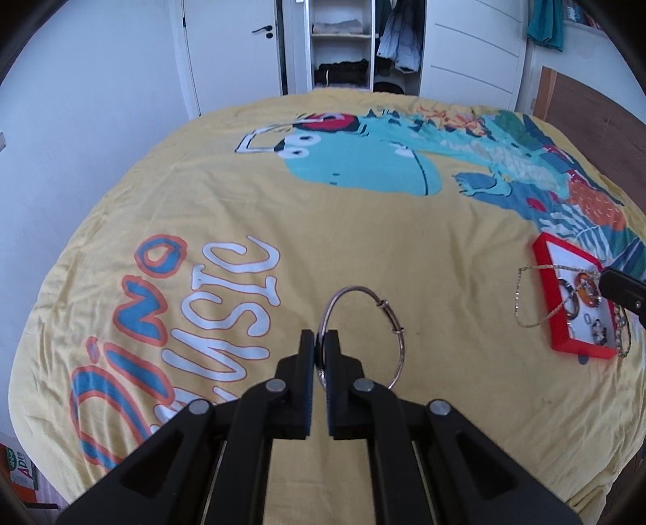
Input: From where this photo was taken, how far away is the spot at pixel (448, 234) (centimeters)?
Output: about 33.5 centimeters
Input: For the spot at pixel (331, 353) and the spot at pixel (330, 200), which is farther from the camera?
Output: the spot at pixel (330, 200)
Input: Quick one: depth of the spot at pixel (369, 173) (centimeters)?
Output: about 44.0 centimeters
Input: How far apart are the spot at pixel (331, 353) and the spot at pixel (448, 234) in real space, point to point (centimeters)?
Output: about 31.6 centimeters
Input: How far is the spot at pixel (368, 335) from where the picture was taken (centimeters)?
Output: about 25.1 centimeters
Input: Please report the distance between the lens and the spot at pixel (464, 380). (Unit: centimeters)
Output: about 21.1 centimeters
Input: What's the distance to the spot at pixel (292, 99) from the camera position (centimeters)?
Output: about 84.3 centimeters
